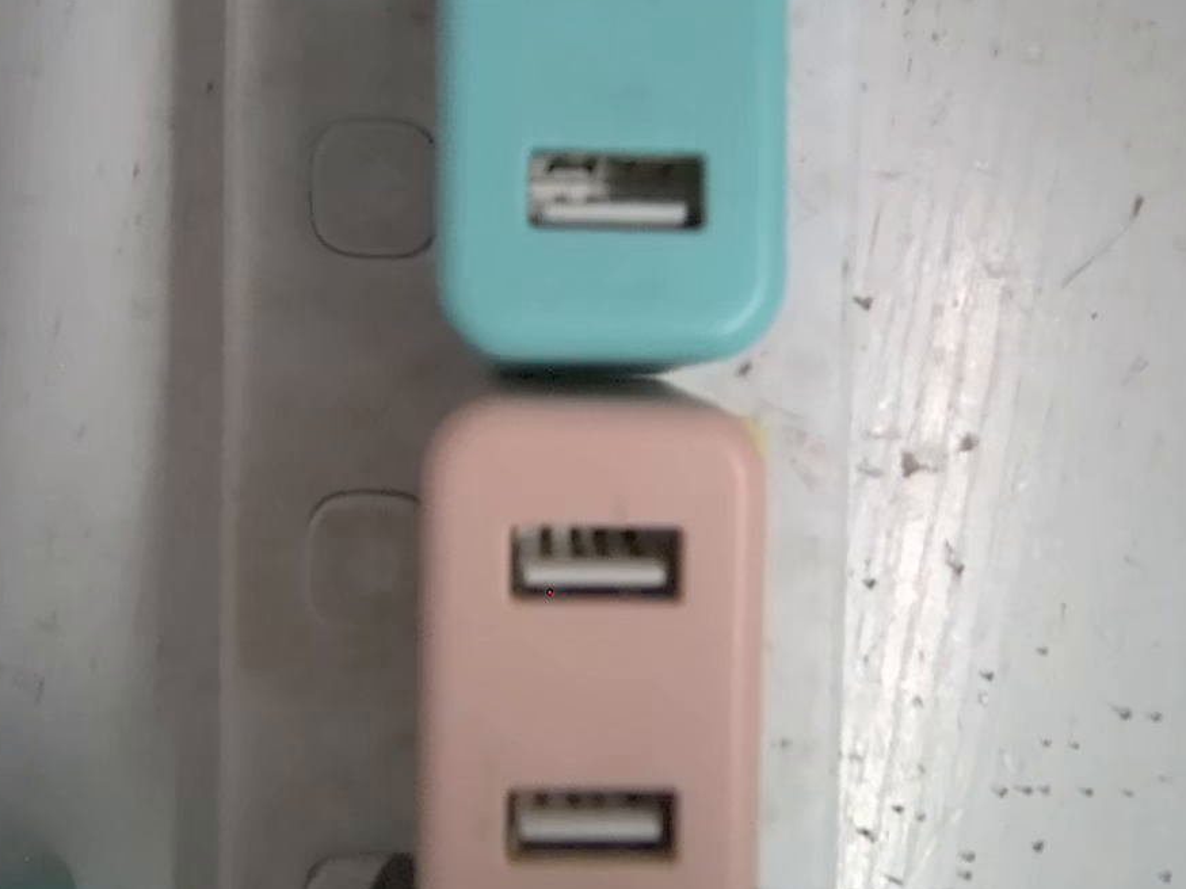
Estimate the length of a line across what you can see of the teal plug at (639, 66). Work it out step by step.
True span ~ 2.6 cm
Opposite edges: (441, 65), (783, 68)
Span in pixels = sqrt((783 - 441)**2 + (68 - 65)**2) = 342 px
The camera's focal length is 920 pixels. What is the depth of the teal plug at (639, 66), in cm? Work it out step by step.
Depth = focal length * true span / span in pixels = 920 * 2.6 / 342 = 7.0 cm
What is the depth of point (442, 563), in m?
0.068
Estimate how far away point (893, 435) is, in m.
0.145
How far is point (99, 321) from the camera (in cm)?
13.7
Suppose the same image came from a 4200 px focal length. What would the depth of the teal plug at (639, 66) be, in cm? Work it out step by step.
Depth = focal length * true span / span in pixels = 4200 * 2.6 / 342 = 31.9 cm
